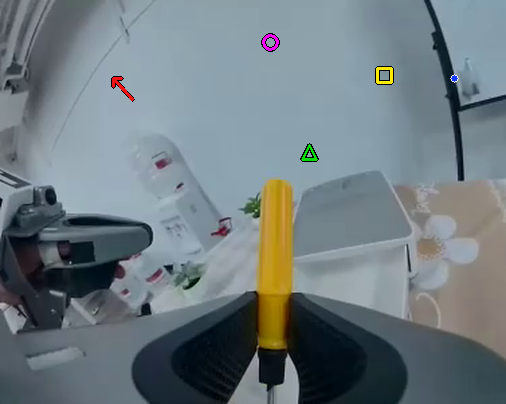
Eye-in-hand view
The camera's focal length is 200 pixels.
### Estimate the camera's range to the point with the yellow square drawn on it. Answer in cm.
74.2cm

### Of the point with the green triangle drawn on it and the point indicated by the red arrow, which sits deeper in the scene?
The point indicated by the red arrow

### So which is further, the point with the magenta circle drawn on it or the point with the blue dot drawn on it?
The point with the magenta circle drawn on it

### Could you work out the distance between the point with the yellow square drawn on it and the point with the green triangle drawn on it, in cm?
55.7cm

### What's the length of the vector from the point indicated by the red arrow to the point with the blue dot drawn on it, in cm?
204.7cm

